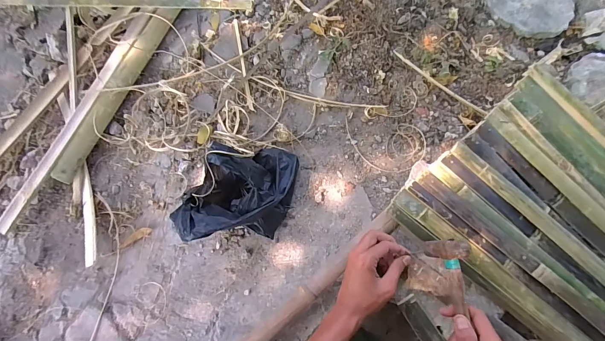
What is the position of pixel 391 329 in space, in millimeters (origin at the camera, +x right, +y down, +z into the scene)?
(162, 289, 553)

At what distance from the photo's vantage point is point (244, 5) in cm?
63.7

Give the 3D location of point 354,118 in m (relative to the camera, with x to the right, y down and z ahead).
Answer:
(0.114, -0.115, 0.665)

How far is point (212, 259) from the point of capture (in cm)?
60.0

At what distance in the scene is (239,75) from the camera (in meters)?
0.67

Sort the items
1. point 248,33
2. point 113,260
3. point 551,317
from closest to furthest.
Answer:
point 551,317 → point 113,260 → point 248,33

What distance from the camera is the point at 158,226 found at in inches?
24.60

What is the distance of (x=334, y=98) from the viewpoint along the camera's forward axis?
672 millimetres

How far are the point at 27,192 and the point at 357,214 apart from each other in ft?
2.22

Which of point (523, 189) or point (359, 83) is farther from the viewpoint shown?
point (359, 83)

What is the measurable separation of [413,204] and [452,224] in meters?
0.07

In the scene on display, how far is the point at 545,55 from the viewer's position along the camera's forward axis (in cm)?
68.7

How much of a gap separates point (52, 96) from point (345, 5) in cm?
69.6

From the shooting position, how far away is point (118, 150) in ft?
2.20

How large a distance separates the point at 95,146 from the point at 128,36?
25.6 centimetres

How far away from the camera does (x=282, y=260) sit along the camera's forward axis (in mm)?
588

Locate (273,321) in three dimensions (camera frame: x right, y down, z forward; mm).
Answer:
(-50, 257, 518)

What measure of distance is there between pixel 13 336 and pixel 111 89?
0.52 meters

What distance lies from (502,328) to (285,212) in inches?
16.20

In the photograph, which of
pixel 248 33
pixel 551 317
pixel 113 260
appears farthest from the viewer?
pixel 248 33

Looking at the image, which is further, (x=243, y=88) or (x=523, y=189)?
(x=243, y=88)

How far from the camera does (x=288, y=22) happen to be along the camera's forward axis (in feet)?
2.27
